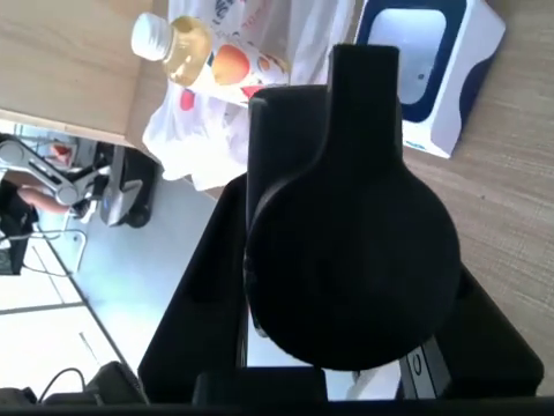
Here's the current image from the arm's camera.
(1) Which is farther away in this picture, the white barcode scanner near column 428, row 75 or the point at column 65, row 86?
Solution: The point at column 65, row 86
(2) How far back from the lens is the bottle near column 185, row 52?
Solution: Roughly 36.0 cm
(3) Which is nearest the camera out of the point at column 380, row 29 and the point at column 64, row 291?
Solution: The point at column 380, row 29
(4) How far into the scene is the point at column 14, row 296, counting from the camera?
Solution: Roughly 258.1 cm
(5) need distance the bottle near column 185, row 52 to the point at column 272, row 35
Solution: Roughly 14.5 cm
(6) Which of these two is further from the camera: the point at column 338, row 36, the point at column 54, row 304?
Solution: The point at column 54, row 304
